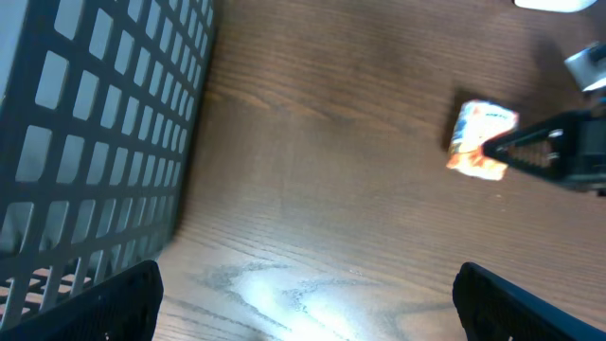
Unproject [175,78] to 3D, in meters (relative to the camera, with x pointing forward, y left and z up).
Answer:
(0.277, 0.117, 0.084)

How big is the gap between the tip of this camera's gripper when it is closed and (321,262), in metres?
0.283

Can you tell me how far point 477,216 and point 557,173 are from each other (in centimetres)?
12.3

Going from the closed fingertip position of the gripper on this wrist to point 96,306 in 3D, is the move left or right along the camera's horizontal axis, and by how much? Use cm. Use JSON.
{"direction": "left", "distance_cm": 4.7}

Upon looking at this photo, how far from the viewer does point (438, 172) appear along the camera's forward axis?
1.211 ft

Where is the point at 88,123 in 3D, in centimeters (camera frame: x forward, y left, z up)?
(17.2, 12.2, 2.7)

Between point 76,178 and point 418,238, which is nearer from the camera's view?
point 76,178

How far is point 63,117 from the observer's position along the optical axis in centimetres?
15.3

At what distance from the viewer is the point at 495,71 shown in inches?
14.80

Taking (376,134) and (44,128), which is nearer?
(44,128)

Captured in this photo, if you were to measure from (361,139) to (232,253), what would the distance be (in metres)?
0.208

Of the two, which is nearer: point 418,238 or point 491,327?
point 491,327

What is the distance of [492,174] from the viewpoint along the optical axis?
33.9 centimetres

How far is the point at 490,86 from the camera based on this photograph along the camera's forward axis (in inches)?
14.75

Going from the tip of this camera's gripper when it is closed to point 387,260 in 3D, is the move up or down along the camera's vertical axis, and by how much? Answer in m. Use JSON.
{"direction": "down", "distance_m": 0.072}

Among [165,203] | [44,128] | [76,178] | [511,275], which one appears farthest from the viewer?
[511,275]

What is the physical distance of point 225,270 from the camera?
0.371 meters

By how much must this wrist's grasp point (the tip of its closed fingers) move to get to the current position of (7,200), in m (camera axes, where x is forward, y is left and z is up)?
(0.035, 0.126, 0.021)

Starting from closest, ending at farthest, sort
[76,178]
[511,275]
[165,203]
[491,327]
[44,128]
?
1. [491,327]
2. [44,128]
3. [76,178]
4. [165,203]
5. [511,275]

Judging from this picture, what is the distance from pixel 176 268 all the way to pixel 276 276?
12.2cm

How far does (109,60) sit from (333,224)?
0.275 meters

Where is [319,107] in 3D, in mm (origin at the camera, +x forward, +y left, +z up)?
(381, -18, 79)

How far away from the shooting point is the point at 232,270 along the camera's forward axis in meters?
0.370

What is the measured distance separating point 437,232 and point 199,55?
33.8 centimetres

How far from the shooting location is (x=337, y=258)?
0.366 metres

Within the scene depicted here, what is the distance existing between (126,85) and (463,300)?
0.722 ft

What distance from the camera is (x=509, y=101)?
1.221ft
